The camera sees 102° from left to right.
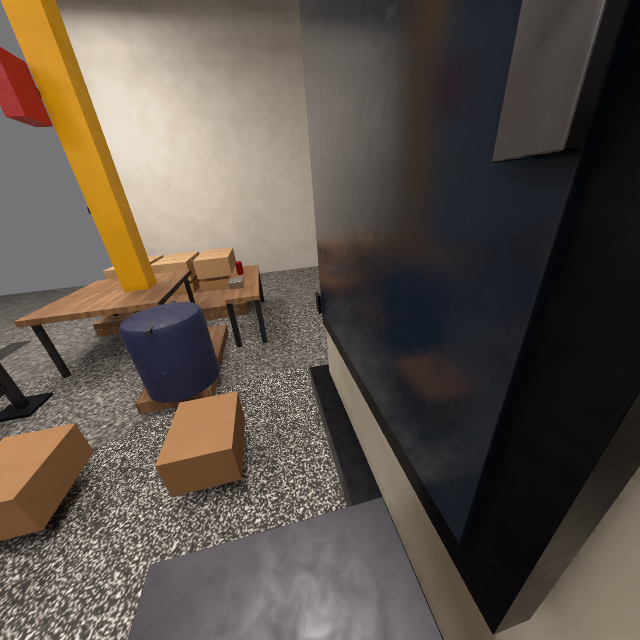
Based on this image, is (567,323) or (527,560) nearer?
(567,323)

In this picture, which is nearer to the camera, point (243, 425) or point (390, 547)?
point (390, 547)

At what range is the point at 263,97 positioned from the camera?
15.246 feet

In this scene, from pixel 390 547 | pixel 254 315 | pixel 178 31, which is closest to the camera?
pixel 390 547

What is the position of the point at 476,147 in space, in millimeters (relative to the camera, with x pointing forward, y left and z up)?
(272, -167, 184)

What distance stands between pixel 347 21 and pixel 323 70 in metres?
0.213

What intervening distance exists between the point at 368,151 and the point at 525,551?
2.216 feet

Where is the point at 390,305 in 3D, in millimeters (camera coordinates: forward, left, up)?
(532, -147, 30)

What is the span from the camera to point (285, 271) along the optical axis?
19.392ft

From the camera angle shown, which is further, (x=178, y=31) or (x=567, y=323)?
(x=178, y=31)

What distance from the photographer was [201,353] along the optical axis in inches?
79.50

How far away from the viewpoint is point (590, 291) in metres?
0.207

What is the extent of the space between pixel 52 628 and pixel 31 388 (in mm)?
2363

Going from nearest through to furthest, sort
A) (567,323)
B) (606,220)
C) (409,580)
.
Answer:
(606,220) → (567,323) → (409,580)

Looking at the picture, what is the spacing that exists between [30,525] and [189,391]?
96.2cm

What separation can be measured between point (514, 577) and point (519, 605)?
7.3 centimetres

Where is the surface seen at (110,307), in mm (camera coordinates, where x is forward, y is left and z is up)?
(2444, 2003, 120)

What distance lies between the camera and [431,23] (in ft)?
1.002

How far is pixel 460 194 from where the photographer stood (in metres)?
0.303

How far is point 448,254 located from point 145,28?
6.460 meters

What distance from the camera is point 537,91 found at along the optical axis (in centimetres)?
18.2

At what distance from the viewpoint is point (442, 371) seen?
1.289ft

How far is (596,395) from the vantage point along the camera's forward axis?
214 millimetres
